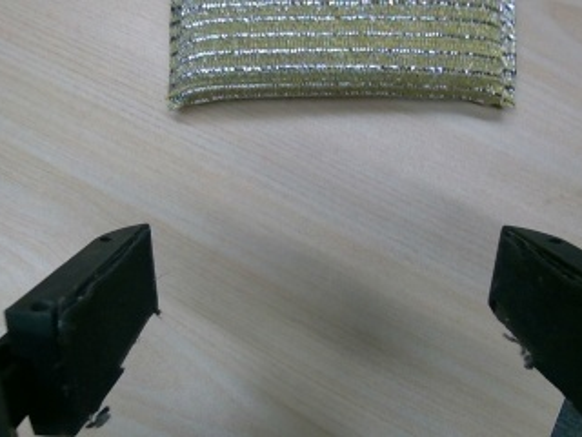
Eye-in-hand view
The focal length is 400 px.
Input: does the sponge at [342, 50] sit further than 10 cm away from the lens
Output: Yes.
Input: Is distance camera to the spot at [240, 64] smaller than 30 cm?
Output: Yes.
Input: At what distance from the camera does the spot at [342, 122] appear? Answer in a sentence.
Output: That's 15.4 cm.
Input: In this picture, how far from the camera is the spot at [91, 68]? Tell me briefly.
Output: Somewhere near 15.9 cm.
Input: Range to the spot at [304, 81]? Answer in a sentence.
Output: The camera is 14.0 cm from the spot at [304, 81].
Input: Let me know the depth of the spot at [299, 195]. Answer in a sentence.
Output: It's roughly 14.9 cm from the lens.
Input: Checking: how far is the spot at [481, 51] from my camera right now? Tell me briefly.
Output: 14.0 cm, roughly.
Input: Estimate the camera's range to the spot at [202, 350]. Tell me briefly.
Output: Looks like 14.0 cm.
